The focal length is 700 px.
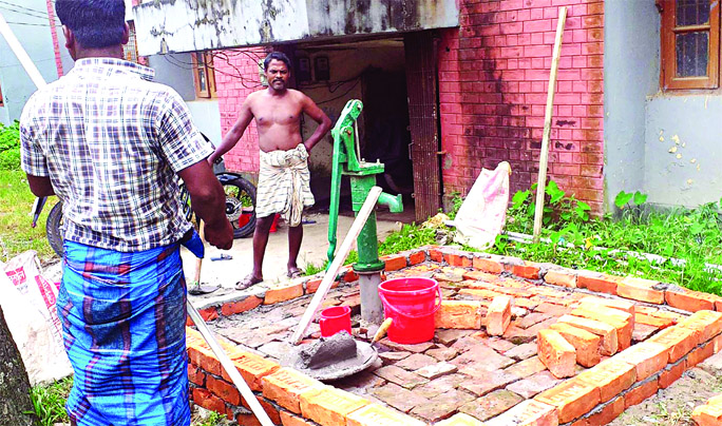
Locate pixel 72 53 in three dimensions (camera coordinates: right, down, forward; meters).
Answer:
(-1.14, -0.63, 2.75)

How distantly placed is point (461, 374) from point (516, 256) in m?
2.24

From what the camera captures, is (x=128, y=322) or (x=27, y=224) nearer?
(x=128, y=322)

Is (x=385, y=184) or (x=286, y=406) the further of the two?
(x=385, y=184)

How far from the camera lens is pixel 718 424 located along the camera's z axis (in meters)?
2.98

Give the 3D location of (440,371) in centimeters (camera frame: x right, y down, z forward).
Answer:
(42, 84, 367)

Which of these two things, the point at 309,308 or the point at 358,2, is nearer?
the point at 309,308

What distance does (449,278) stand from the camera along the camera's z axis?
17.2 ft

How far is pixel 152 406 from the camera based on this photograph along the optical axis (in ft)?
9.23

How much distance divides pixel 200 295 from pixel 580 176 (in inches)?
138

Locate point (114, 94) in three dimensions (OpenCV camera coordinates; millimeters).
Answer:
(-907, -437, 2568)

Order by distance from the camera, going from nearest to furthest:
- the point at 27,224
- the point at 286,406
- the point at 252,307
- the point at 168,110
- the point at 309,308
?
the point at 168,110, the point at 286,406, the point at 309,308, the point at 252,307, the point at 27,224

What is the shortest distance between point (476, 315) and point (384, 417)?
1.36 metres

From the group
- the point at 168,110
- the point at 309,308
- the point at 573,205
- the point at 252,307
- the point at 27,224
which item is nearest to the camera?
the point at 168,110

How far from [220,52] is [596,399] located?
7.65m

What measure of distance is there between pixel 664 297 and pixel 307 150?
125 inches

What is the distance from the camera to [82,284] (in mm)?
2711

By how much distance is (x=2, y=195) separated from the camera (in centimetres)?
1213

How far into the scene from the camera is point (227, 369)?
3.16 m

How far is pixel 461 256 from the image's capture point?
18.1 feet

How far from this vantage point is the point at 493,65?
6.79 m

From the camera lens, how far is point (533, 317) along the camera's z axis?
4355 mm

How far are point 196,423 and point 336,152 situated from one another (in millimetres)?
1719
